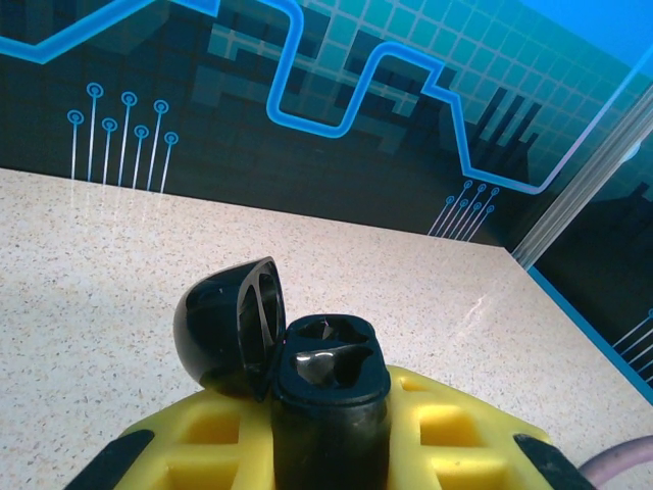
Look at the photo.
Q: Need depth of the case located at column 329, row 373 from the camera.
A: ~0.079 m
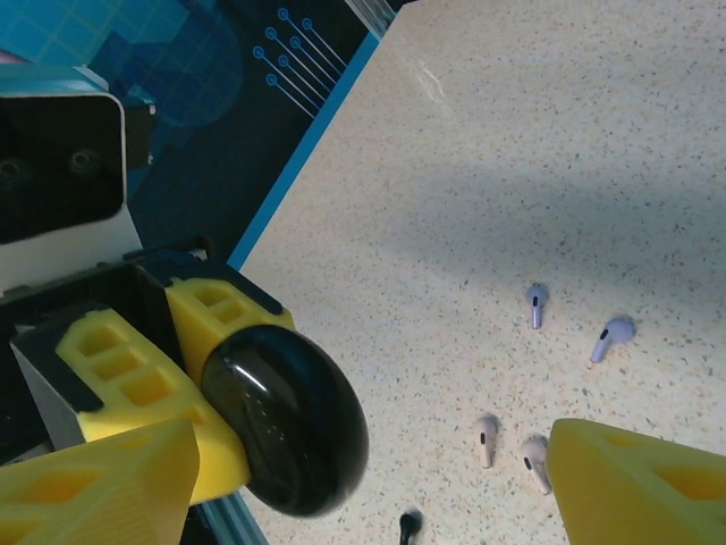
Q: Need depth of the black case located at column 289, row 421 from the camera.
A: ~0.095 m
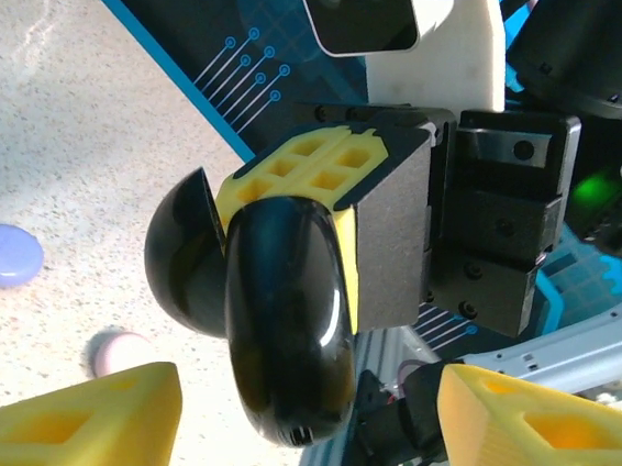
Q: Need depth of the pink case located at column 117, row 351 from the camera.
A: ~0.319 m
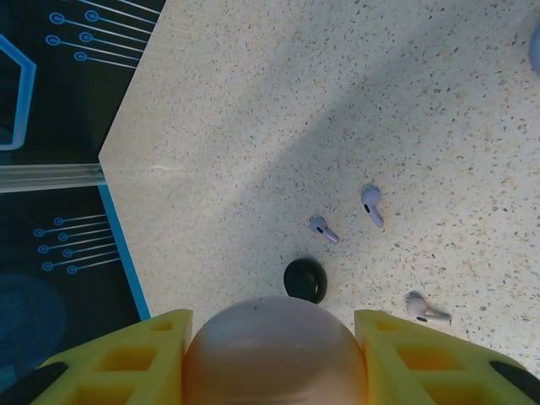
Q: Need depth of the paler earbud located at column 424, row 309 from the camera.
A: ~0.260 m
